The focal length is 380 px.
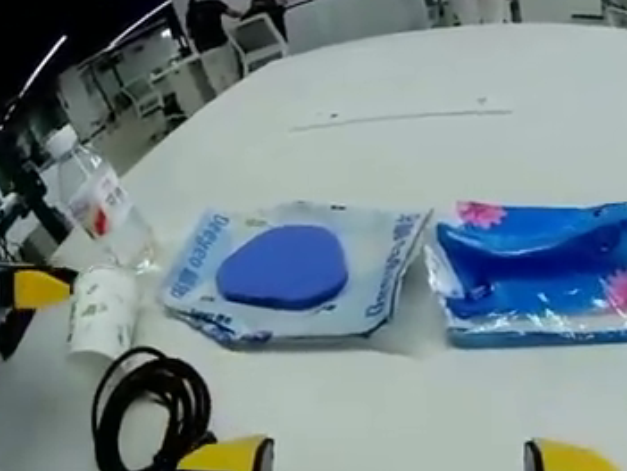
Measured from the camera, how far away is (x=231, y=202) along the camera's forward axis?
417 mm

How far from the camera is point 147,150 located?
13.977 feet

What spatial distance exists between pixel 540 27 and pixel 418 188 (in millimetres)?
712

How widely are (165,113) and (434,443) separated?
504.5 cm

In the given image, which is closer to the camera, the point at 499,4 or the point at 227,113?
the point at 227,113

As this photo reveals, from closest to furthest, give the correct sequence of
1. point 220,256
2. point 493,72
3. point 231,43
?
1. point 220,256
2. point 493,72
3. point 231,43

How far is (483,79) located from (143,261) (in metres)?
0.493

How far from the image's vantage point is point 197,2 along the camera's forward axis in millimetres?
2941

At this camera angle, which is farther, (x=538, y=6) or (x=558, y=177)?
(x=538, y=6)

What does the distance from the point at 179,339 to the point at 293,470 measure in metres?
0.150

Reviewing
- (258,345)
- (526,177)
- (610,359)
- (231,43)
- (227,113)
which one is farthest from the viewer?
(231,43)

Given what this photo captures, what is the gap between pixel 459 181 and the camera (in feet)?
0.972

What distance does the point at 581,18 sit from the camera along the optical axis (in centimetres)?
199.2

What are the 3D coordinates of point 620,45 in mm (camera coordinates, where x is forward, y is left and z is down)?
(481, -558, -405)

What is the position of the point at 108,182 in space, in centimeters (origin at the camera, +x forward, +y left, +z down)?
(33.5, 20.8, -5.7)

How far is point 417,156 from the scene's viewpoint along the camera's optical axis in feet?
1.150

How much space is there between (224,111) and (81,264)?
1.495ft

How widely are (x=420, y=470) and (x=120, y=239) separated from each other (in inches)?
13.35

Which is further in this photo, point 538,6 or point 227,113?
point 538,6

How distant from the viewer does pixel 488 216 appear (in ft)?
0.788

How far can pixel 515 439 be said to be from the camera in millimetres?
134

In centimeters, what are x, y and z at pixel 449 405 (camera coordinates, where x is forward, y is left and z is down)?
(16.2, -6.4, 8.4)

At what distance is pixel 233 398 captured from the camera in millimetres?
216
